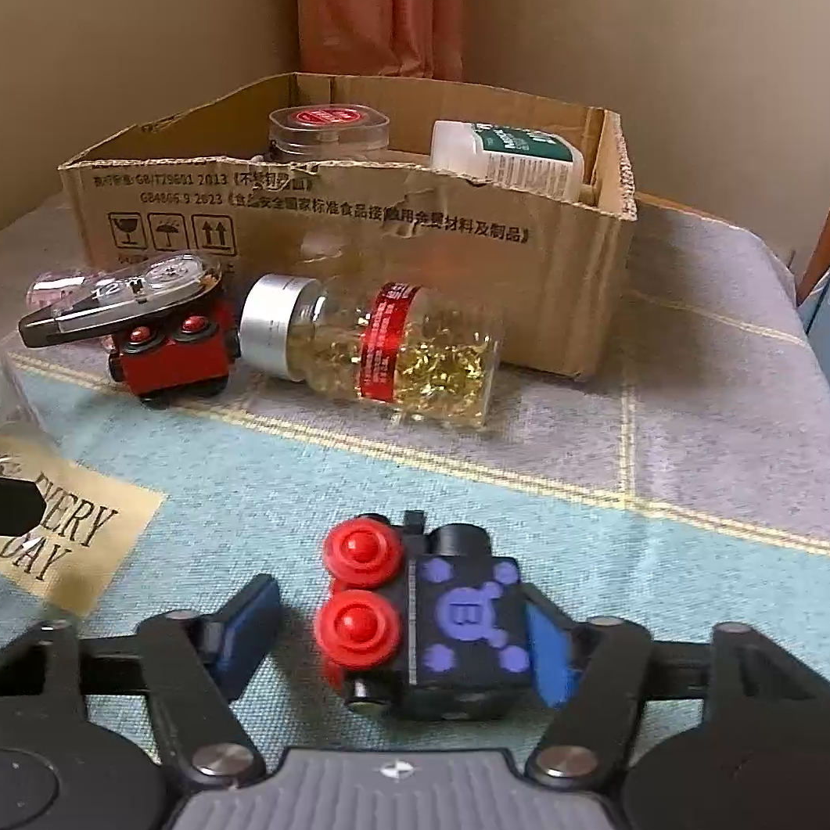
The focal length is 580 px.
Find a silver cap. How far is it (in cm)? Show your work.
Position in the image: (274, 299)
Opposite edges: (264, 372), (286, 275)
Size in pixels = sqrt((286 - 264)**2 + (372 - 275)**2) = 99 px
True size ~ 3.7 cm
Depth = focal length * true size / size in pixels = 580 * 3.7 / 99 = 21.7 cm
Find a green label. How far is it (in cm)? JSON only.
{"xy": [496, 140], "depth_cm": 29.5}
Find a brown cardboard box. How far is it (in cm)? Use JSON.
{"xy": [174, 182], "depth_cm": 20.8}
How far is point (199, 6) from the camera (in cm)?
50.7
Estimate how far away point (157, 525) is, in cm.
17.9
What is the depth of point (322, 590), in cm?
16.7
